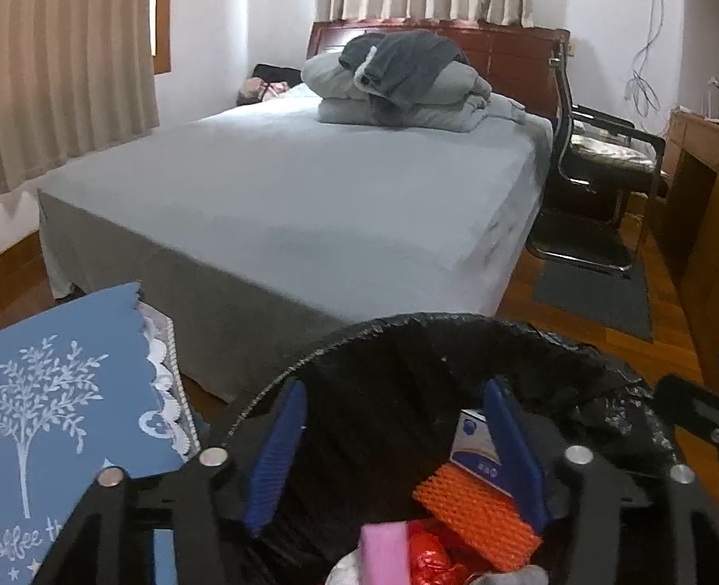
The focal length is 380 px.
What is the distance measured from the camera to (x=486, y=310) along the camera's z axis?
2.564ft

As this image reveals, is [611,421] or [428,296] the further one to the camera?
[428,296]

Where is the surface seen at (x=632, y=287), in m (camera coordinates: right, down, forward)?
(1.110, -0.018, 1.235)

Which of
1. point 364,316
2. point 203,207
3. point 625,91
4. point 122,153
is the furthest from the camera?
point 625,91

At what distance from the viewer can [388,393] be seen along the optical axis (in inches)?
12.55

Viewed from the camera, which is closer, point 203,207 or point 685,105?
point 203,207

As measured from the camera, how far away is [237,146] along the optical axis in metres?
1.145

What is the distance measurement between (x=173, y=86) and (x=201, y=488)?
2.684 meters

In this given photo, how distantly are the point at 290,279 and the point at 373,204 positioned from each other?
0.241 metres

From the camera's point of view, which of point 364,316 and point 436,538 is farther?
point 364,316

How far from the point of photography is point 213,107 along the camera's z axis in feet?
7.794

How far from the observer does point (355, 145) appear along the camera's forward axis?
1088 millimetres

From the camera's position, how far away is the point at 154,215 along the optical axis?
2.359 ft

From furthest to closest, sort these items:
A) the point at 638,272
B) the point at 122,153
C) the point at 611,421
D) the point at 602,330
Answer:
1. the point at 638,272
2. the point at 122,153
3. the point at 602,330
4. the point at 611,421

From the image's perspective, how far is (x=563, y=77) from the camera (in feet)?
3.467

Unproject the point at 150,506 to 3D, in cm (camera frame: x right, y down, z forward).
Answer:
(-5.0, 4.9, 6.6)

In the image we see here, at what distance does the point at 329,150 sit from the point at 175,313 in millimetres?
630

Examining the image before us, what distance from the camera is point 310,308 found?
0.492 meters

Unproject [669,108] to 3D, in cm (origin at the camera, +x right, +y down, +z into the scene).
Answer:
(179.7, -109.1, 142.2)

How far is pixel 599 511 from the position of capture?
5.7 cm

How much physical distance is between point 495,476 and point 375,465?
107mm

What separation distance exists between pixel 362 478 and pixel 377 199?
520mm

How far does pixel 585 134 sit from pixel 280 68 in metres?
2.290
